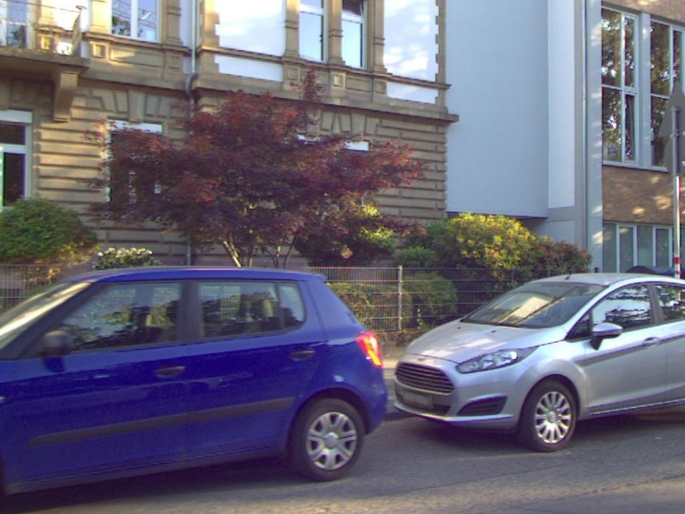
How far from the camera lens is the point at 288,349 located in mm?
5204

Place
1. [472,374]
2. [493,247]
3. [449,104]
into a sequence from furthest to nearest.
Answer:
[449,104]
[493,247]
[472,374]

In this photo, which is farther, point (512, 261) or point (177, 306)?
point (512, 261)

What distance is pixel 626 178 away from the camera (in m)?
21.8

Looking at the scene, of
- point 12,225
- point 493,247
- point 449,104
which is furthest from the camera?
point 449,104

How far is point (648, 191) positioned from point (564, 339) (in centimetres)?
1747

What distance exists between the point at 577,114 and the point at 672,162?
10.7 m

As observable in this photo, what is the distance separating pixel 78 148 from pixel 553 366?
492 inches

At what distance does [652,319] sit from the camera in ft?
23.4

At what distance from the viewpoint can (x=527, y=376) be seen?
6.23 m

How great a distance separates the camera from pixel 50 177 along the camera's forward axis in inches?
616

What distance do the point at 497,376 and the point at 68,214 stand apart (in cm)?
951

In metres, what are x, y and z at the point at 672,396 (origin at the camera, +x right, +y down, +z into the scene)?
(3.19, 1.29, 7.22)

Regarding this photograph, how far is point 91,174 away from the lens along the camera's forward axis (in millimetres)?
13045

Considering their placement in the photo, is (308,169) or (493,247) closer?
(308,169)

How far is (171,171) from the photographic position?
11.7 m

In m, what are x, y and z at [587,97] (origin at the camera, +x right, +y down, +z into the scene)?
(6.91, -4.32, 20.91)

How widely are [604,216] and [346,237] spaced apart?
34.3ft

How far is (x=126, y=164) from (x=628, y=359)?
8402 millimetres

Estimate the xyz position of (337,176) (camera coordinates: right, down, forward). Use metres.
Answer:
(-0.08, -1.23, 11.83)

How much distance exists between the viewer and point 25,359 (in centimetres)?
449

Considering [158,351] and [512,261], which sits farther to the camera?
[512,261]

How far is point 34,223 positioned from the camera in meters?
12.7
